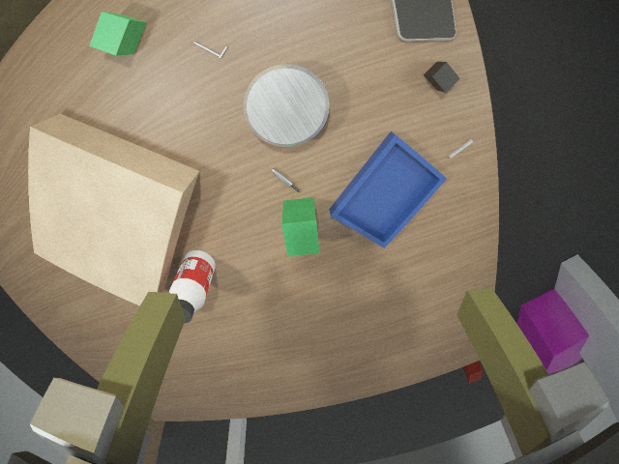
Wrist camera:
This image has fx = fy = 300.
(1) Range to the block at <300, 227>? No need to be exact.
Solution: 32 cm
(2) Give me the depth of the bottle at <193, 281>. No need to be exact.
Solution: 35 cm
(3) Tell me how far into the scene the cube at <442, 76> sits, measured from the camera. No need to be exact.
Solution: 26 cm
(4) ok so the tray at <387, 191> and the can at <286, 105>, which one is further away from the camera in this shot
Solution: the tray
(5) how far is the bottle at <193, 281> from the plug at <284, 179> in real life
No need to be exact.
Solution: 17 cm
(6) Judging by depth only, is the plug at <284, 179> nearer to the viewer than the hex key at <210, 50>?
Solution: no
